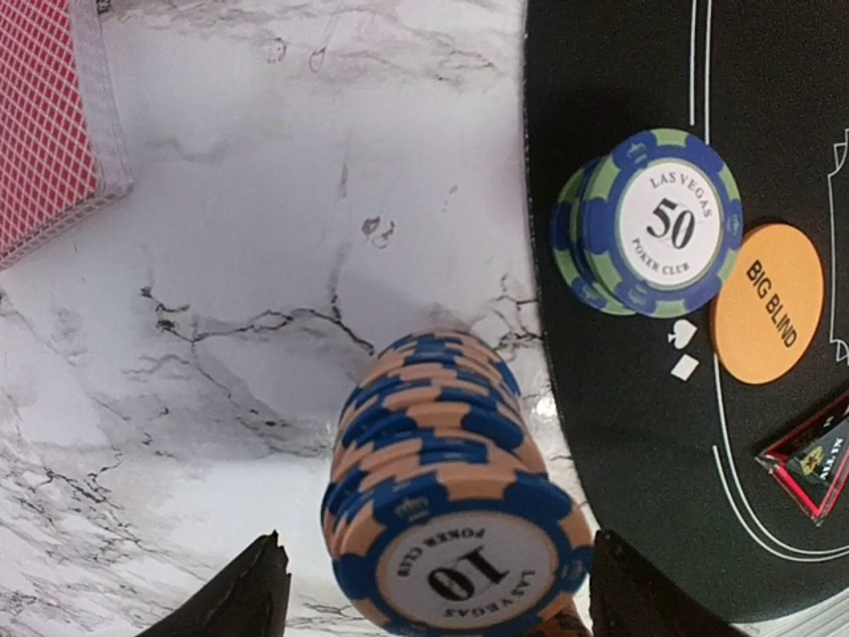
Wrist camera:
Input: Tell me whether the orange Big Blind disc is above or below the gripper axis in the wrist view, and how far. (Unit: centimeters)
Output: up 4.8
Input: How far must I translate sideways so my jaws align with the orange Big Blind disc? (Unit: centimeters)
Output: right 9.7
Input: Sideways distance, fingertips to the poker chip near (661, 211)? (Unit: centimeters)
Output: right 4.5
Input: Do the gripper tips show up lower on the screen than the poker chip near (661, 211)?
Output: yes
